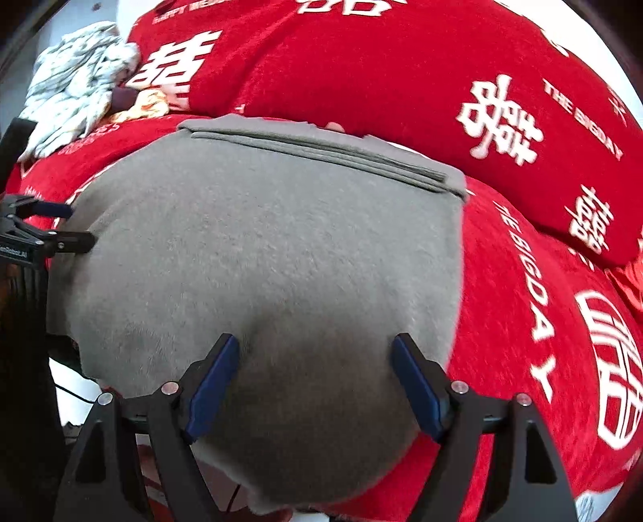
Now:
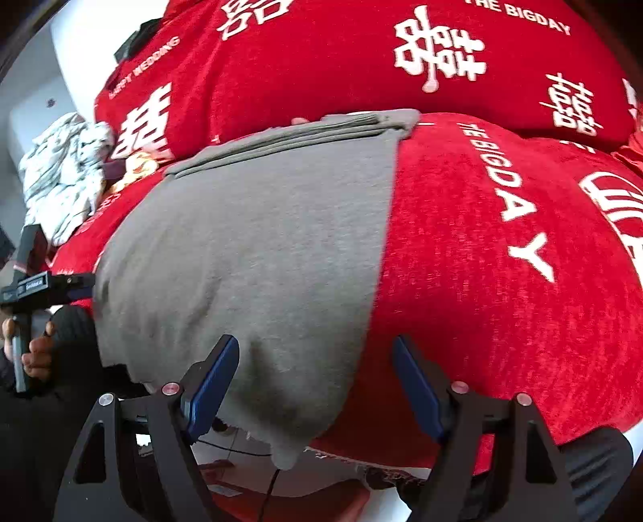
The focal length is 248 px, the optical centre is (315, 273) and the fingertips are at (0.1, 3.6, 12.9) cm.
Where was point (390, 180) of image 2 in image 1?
[458, 264]
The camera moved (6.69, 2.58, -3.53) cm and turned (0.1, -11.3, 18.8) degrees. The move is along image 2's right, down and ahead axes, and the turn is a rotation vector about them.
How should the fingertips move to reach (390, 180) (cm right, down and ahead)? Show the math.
In image 1: (458, 264)
Lens distortion: too large to triangulate
Depth: about 16.9 cm
Right of the camera: about 5.6 cm
Down from the camera: about -6.9 cm
Offset = (right, down, depth) - fingertips = (5.6, -6.9, 16.9) - (0.1, 3.6, 12.9) = (5.5, -10.5, 4.0) cm
Between the fingers? no
